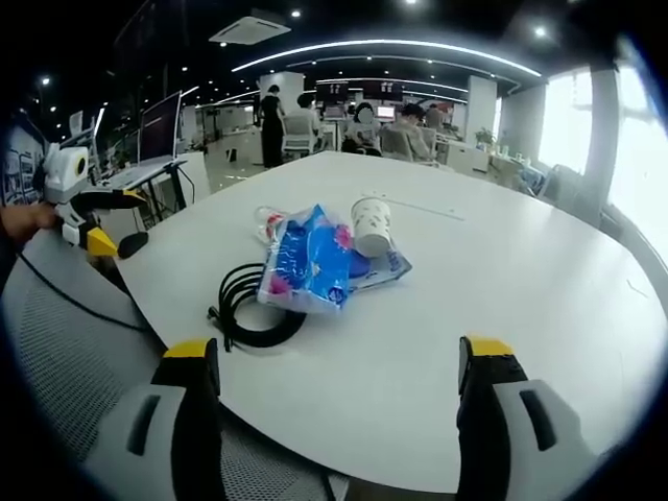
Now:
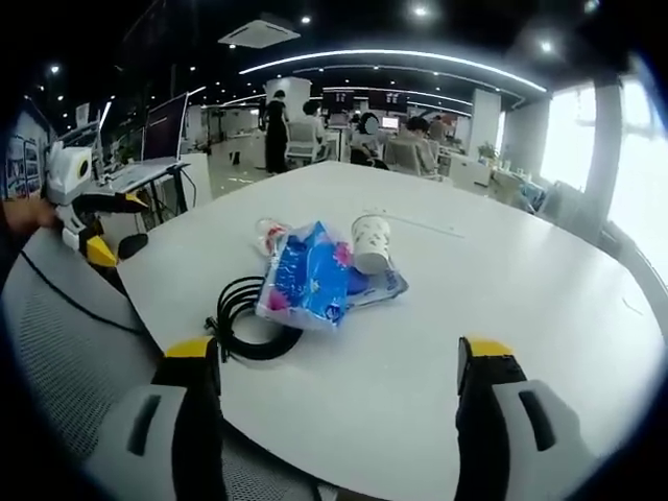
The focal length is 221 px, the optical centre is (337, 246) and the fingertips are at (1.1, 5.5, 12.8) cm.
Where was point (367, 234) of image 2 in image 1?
[368, 216]
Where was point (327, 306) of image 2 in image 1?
[329, 288]
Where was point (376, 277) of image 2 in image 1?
[377, 259]
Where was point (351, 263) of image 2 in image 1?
[352, 246]
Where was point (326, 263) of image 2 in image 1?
[326, 246]
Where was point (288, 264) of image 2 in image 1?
[289, 249]
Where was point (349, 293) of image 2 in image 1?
[351, 276]
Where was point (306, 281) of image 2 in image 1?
[307, 264]
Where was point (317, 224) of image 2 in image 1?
[316, 208]
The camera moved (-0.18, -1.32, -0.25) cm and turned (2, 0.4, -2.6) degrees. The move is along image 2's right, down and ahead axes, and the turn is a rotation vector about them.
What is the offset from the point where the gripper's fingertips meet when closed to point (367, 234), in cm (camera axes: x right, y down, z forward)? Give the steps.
In image 1: (368, 216)
Lens distortion: small
With the camera's turn undone = (368, 216) rotated by (-2, -0.4, 2.6) degrees = (367, 225)
Shift in y = 225 - 234 = -9 px, too small to triangulate
Estimated depth ≈ 34.6 cm
Right of the camera = (x - centre x) · depth / focal length = (367 - 337) · 34.6 / 221 = 4.7 cm
Down from the camera = (y - centre y) · depth / focal length = (234 - 246) · 34.6 / 221 = -1.9 cm
Offset = (right, down, depth) - fingertips = (4.7, -1.9, 34.6) - (1.1, 5.5, 12.8) = (3.6, -7.4, 21.8) cm
Would closing now pinch that exact spot? no
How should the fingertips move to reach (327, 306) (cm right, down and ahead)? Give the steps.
In image 1: (329, 288)
Lens distortion: too large to triangulate
Estimated depth ≈ 24.3 cm
Right of the camera ≈ -1.2 cm
Down from the camera ≈ 6.8 cm
Offset = (right, down, depth) - fingertips = (-1.2, 6.8, 24.3) - (1.1, 5.5, 12.8) = (-2.3, 1.3, 11.5) cm
Would closing now pinch that exact spot? no
